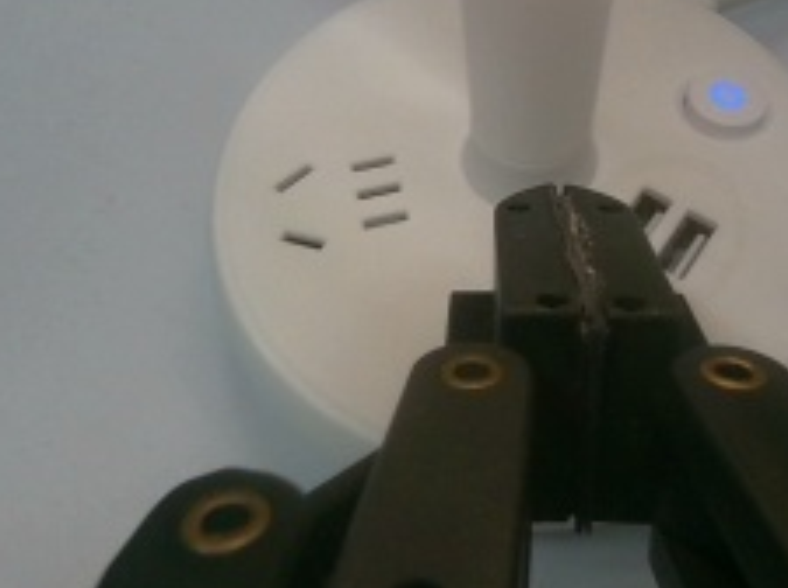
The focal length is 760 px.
- grip width for the round button: 0.015 metres.
